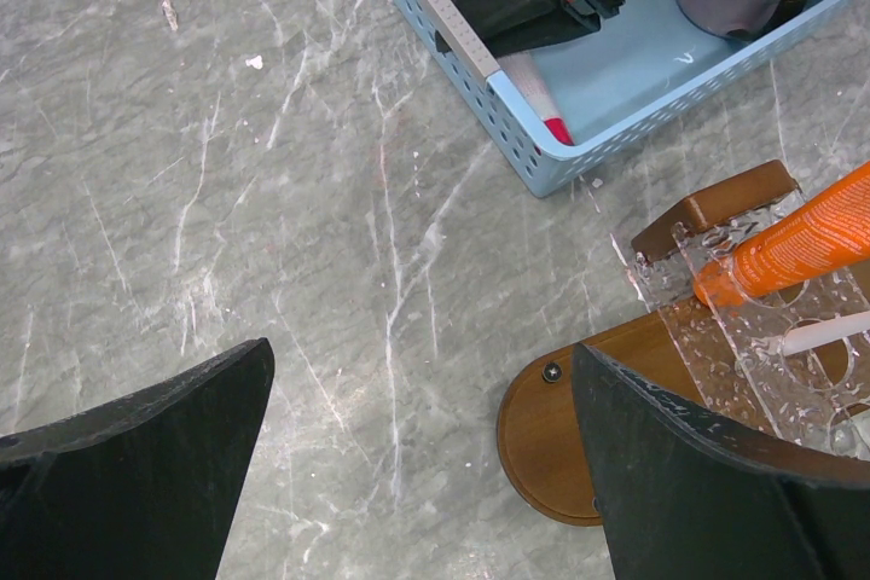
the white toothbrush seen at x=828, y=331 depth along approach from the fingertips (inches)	2
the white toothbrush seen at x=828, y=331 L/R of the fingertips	right
